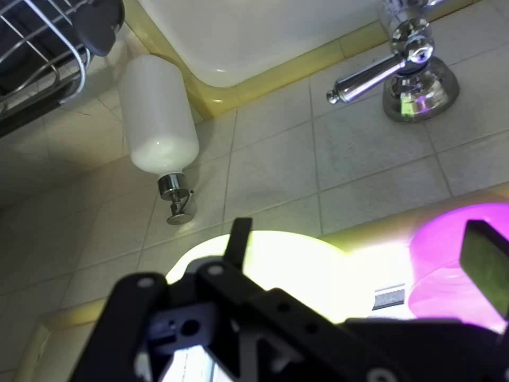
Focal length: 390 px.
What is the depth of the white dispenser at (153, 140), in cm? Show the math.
Real span: about 7.3 cm
Edges: (130, 146), (195, 132)
Span in pixels = sqrt((195 - 130)^2 + (146 - 132)^2) = 66 px
Distance = focal length * real span / span in pixels = 390 * 7.3 / 66 = 43.1 cm
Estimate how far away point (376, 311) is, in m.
0.456
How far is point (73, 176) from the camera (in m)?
0.639
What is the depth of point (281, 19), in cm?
47.5
